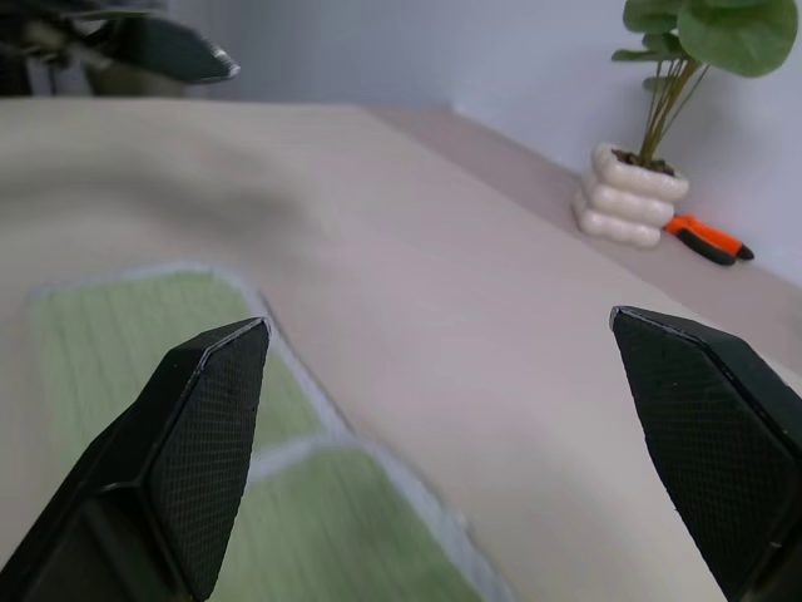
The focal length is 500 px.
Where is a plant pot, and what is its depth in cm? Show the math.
Pixel: (624, 201)
Endpoints: (582, 182), (671, 219)
Apparent span = sqrt((671 - 582)^2 + (219 - 182)^2) = 96 px
Real span ≈ 9.7 cm
Distance from the camera = focal length * real span / apparent span = 500 * 9.7 / 96 = 50.5 cm
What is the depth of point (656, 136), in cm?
49.4
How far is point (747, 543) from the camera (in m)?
0.064
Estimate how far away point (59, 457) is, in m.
0.196
